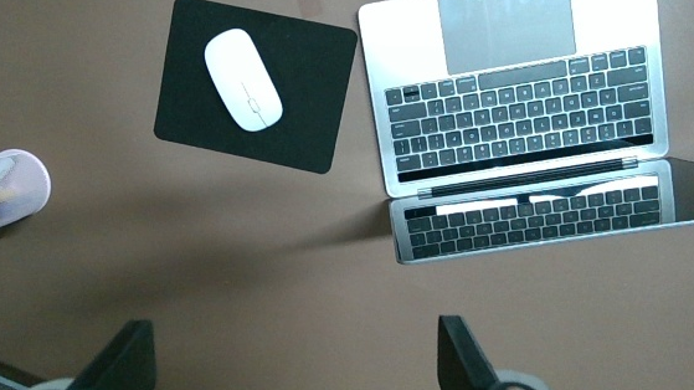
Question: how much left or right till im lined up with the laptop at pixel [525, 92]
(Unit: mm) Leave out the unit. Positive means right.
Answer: 218

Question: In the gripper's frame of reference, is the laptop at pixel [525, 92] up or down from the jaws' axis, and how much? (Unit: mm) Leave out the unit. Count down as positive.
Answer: -89

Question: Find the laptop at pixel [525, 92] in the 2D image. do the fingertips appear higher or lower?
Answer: lower

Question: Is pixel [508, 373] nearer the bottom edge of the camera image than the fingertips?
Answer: yes

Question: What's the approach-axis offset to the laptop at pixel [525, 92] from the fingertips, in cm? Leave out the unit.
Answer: 35.3

